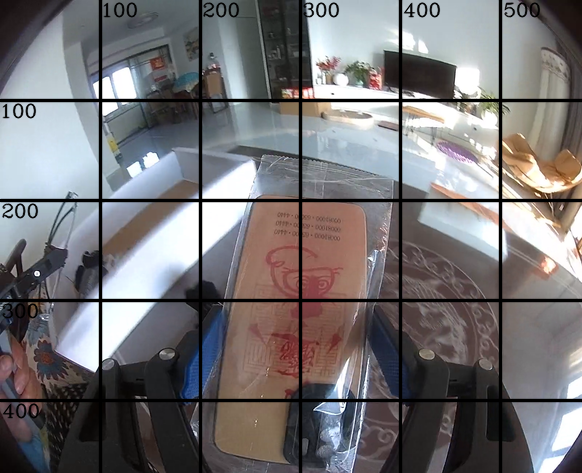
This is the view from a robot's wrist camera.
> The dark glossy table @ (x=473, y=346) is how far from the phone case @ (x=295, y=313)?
30.2 centimeters
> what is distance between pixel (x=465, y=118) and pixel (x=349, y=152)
151.6 centimeters
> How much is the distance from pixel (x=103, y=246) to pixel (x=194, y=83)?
403.2 centimeters
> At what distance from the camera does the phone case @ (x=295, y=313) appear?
10.1 centimeters
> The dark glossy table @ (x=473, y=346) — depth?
22.1 centimeters
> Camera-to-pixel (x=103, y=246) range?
41.4 centimeters
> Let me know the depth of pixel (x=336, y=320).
9.9 centimeters
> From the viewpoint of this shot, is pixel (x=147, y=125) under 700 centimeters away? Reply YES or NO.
YES
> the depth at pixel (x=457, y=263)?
31.7 centimeters
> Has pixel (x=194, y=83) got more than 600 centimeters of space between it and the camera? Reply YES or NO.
NO
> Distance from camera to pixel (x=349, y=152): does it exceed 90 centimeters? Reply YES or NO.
YES
